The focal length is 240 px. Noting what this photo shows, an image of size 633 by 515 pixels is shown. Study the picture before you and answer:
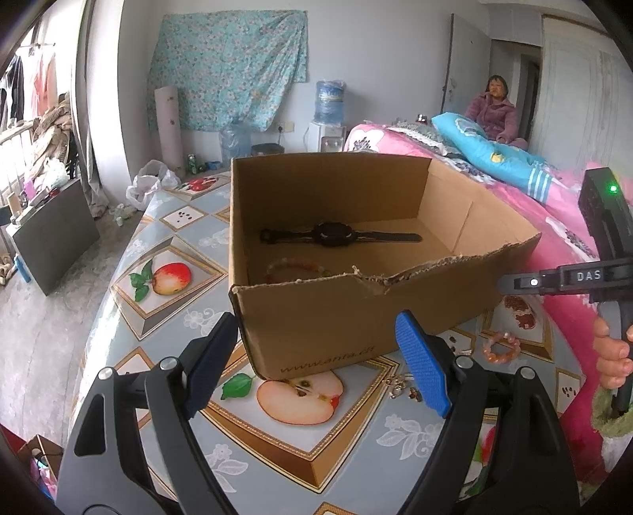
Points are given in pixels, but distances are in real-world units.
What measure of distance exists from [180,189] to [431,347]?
20.40 inches

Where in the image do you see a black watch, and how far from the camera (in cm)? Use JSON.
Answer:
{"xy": [336, 236], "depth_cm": 31.3}

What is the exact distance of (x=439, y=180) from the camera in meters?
0.324

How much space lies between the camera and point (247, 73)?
5.002 feet

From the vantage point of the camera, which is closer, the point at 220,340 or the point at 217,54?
the point at 220,340

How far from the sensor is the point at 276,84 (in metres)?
1.662

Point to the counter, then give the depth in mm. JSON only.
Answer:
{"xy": [166, 317], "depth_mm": 209}

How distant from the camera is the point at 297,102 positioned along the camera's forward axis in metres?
1.813

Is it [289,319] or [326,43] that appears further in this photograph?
[326,43]

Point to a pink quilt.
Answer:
(554, 222)

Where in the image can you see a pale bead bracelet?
(297,269)

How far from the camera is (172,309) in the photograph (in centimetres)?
21.8

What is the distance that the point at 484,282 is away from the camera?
16.7cm

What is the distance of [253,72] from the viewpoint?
1535 mm

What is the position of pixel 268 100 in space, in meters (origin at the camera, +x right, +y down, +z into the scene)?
(-0.422, -1.276, 1.728)

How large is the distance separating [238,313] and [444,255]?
30.4 cm

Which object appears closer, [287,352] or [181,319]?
[287,352]

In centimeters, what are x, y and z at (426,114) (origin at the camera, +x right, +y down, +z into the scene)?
(115.4, -146.7, 211.6)

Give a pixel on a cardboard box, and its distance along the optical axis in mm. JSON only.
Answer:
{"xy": [348, 254], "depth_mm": 310}

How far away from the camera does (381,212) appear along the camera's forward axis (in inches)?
14.36

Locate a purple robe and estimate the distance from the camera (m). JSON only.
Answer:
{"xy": [495, 111], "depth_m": 1.337}

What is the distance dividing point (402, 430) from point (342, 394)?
60mm

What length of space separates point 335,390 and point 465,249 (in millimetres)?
256
